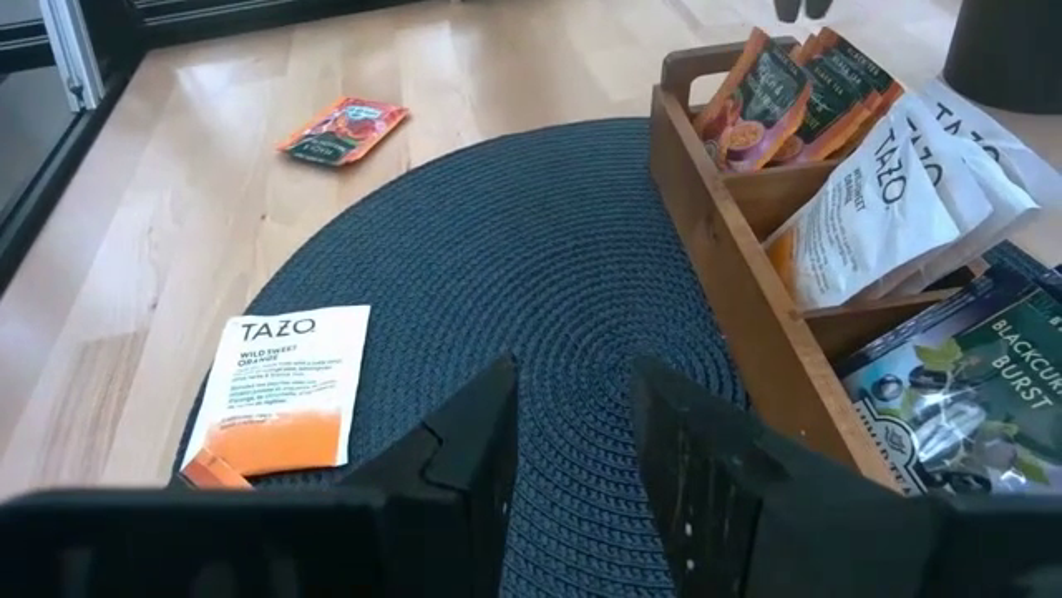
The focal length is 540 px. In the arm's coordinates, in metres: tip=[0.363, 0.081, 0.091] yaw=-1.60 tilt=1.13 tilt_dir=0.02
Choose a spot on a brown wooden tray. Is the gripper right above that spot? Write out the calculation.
Brown wooden tray: at (727, 208)
Spot straight below the gripper: (594, 554)
Offset right in the image ≈ 0.064 m
Offset up in the image ≈ 0.113 m
Image right, in the arm's axes = (cos(yaw), sin(yaw)) = (cos(-1.60), sin(-1.60)) = (-0.029, -1.000)
Image up, in the arm's axes = (-sin(yaw), cos(yaw)) = (1.000, -0.029)
Move = offset right * image right + offset up * image up = 0.064 * (-0.029, -1.000) + 0.113 * (1.000, -0.029) = (0.111, -0.067) m
Goal = tip + move = (0.363, 0.081) + (0.111, -0.067) = (0.474, 0.014) m
Length of the move = sqrt(0.111^2 + (-0.067)^2) = 0.130 m
Lined up (within 0.02 m)? 0.130 >= 0.02, so no
